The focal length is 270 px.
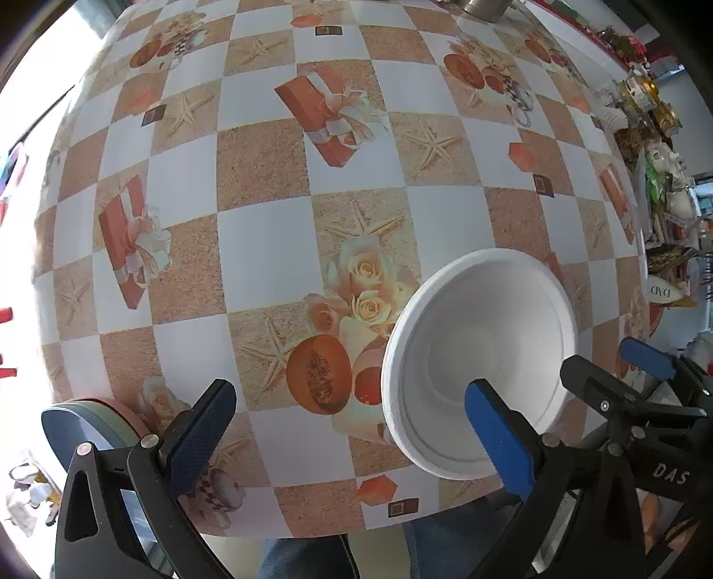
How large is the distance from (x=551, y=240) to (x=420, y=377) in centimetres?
16.2

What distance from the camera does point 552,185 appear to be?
18.7 cm

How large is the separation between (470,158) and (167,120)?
0.251 metres

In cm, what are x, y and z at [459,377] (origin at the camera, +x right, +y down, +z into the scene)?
(7.6, 5.2, 18.1)

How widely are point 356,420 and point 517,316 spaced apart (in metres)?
0.135

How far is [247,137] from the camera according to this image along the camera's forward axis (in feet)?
0.532

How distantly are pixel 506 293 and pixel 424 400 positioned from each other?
90 mm

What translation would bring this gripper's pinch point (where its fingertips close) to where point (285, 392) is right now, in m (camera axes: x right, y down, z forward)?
(-0.042, 0.022, 0.038)

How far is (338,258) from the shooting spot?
0.170 m

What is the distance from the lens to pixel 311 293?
0.554 feet

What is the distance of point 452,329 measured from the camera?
0.179 metres

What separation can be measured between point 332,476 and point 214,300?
0.146 metres

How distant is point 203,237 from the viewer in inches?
6.30

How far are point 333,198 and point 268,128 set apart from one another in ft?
0.249

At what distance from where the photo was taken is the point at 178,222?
0.158 metres

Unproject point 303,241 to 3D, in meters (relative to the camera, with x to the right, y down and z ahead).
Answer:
(-0.030, -0.039, 0.168)

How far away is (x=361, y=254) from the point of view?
0.172 meters

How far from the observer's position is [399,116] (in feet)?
0.569

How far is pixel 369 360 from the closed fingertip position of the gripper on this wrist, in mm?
47

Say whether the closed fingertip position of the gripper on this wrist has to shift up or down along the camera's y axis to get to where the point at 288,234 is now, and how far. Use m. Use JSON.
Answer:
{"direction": "up", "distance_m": 0.078}

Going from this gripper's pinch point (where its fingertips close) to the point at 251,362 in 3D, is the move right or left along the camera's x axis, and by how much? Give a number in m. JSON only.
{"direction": "left", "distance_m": 0.063}

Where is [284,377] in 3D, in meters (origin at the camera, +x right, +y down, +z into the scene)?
(-0.042, 0.047, 0.168)
